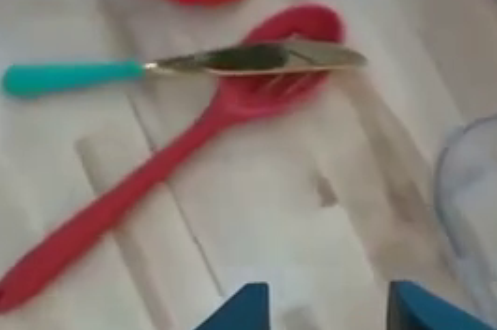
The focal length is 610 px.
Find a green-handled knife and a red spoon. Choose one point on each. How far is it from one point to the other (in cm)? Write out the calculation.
Green-handled knife: pixel (286, 56), depth ≈ 35.1 cm
Red spoon: pixel (253, 99), depth ≈ 35.8 cm
Offset in the image plane ≈ 3.1 cm
Depth offset = 35.8 − 35.1 = 0.7 cm
Distance = √(offset in the image plane² + depth offset²) = √(3.1² + 0.7²) = 3.2 cm
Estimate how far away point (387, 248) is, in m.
0.351
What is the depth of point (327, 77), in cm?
35.9
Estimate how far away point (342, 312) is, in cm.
34.9
